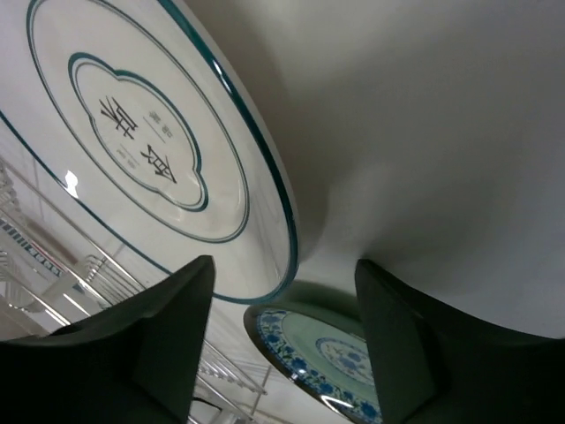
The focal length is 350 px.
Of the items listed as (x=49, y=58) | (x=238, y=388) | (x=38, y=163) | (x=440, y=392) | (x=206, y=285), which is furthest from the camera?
(x=238, y=388)

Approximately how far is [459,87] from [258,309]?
0.170 metres

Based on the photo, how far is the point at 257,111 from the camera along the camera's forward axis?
0.115 m

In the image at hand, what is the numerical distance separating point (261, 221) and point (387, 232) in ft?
0.200

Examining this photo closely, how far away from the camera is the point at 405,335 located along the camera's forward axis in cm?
8.8

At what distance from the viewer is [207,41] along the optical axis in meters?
0.103

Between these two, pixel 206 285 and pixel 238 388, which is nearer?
pixel 206 285

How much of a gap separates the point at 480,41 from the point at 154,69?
0.362ft

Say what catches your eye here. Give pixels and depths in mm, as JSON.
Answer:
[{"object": "teal-blue plate", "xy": [327, 358], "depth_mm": 235}]

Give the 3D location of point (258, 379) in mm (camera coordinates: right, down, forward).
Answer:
(-36, 195, 414)

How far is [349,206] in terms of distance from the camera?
12.5cm

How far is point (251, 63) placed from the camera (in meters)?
0.105

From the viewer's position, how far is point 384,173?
106mm

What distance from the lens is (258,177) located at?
0.142 m

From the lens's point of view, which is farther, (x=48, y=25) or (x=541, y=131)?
(x=48, y=25)

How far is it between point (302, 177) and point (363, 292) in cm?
5.0

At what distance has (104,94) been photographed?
0.533 feet

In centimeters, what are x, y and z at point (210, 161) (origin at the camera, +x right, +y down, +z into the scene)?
(-3.4, -2.4, 15.3)
